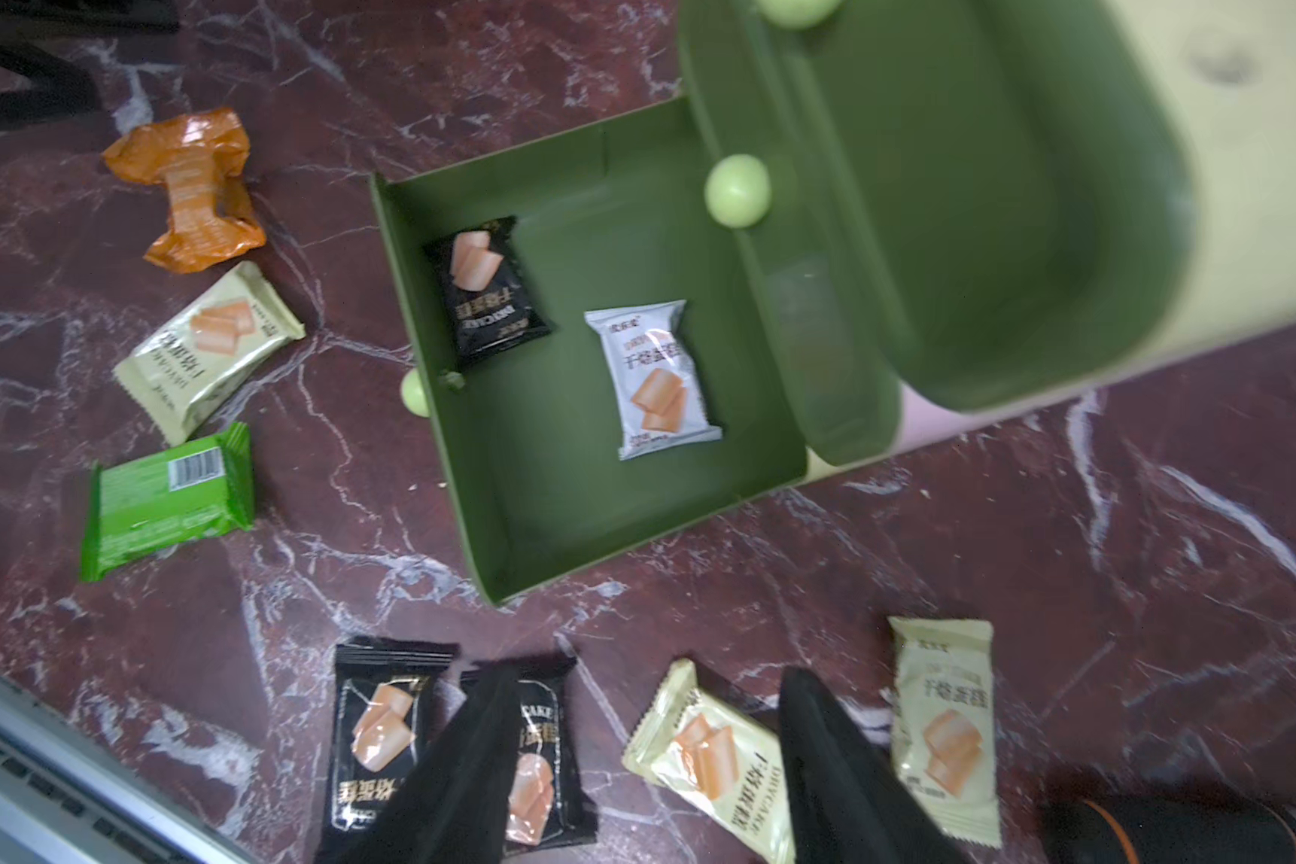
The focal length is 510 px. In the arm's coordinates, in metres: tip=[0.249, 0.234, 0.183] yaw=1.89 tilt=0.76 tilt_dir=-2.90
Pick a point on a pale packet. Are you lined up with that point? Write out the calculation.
Pale packet: pixel (697, 749)
Going straight down, the gripper lands at: (624, 616)
Error right in the image ≈ 0.034 m
Error up in the image ≈ -0.052 m
Image right, in the arm's axes = (cos(yaw), sin(yaw)) = (cos(1.89), sin(1.89)) = (-0.314, 0.949)
Image up, in the arm's axes = (-sin(yaw), cos(yaw)) = (-0.949, -0.314)
Move = error right × image right + error up × image up = 0.034 × (-0.314, 0.949) + (-0.052) × (-0.949, -0.314) = (0.039, 0.049) m
Target = tip + move = (0.249, 0.234) + (0.039, 0.049) = (0.288, 0.283) m
Distance to move = √(0.039² + 0.049²) = 0.063 m
Lined up (within 0.02 m)? 0.063 ≥ 0.02, so no
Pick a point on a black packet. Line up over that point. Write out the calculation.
Black packet: pixel (497, 320)
Going straight down, the gripper lands at: (624, 616)
Error right in the image ≈ -0.073 m
Error up in the image ≈ 0.141 m
Image right, in the arm's axes = (cos(yaw), sin(yaw)) = (cos(1.89), sin(1.89)) = (-0.314, 0.949)
Image up, in the arm's axes = (-sin(yaw), cos(yaw)) = (-0.949, -0.314)
Move = error right × image right + error up × image up = -0.073 × (-0.314, 0.949) + 0.141 × (-0.949, -0.314) = (-0.111, -0.114) m
Target = tip + move = (0.249, 0.234) + (-0.111, -0.114) = (0.138, 0.120) m
Distance to move = √((-0.111)² + (-0.114)²) = 0.159 m
Lined up to begin with (within 0.02 m)? 0.159 ≥ 0.02, so no
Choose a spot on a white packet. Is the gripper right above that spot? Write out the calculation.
White packet: pixel (652, 366)
Going straight down, the gripper lands at: (624, 616)
Error right in the image ≈ 0.010 m
Error up in the image ≈ 0.118 m
Image right, in the arm's axes = (cos(yaw), sin(yaw)) = (cos(1.89), sin(1.89)) = (-0.314, 0.949)
Image up, in the arm's axes = (-sin(yaw), cos(yaw)) = (-0.949, -0.314)
Move = error right × image right + error up × image up = 0.010 × (-0.314, 0.949) + 0.118 × (-0.949, -0.314) = (-0.115, -0.028) m
Target = tip + move = (0.249, 0.234) + (-0.115, -0.028) = (0.134, 0.206) m
Distance to move = √((-0.115)² + (-0.028)²) = 0.118 m
Lined up (within 0.02 m)? 0.118 ≥ 0.02, so no
